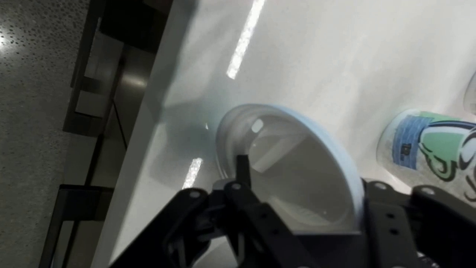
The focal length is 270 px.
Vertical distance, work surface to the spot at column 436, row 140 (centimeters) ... 4
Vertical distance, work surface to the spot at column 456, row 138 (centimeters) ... 5
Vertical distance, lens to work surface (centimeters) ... 13
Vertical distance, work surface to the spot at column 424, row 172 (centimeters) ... 5
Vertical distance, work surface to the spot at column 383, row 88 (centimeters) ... 0
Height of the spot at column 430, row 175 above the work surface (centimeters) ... 5
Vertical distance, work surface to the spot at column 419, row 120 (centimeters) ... 2
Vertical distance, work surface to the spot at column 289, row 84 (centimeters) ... 0
